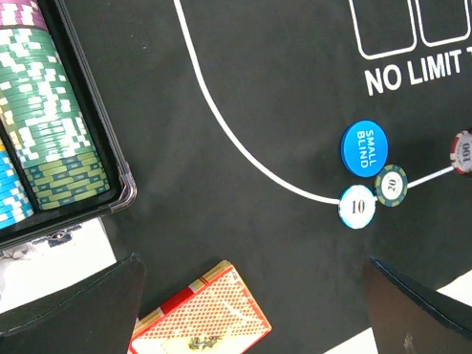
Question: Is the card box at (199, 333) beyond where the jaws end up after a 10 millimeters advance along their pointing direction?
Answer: Yep.

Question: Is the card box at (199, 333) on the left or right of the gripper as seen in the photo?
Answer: Left.

